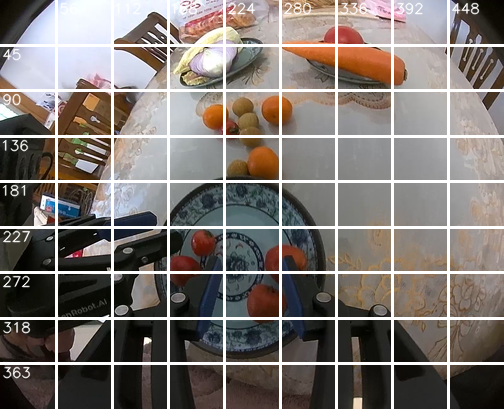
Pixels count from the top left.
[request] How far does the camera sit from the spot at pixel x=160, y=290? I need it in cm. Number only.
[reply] 18.3
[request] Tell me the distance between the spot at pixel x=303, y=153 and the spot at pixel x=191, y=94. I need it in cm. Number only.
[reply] 25.3
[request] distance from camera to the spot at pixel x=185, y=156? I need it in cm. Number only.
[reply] 25.3
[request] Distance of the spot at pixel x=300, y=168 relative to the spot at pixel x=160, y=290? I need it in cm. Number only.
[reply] 20.0
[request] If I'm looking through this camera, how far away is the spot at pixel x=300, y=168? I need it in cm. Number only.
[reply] 19.3
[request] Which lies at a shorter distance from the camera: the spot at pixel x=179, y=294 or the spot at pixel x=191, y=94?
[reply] spot at pixel x=179, y=294
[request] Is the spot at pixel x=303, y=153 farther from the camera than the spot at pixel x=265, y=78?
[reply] no
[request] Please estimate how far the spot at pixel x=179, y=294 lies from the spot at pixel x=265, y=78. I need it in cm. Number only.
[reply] 30.7
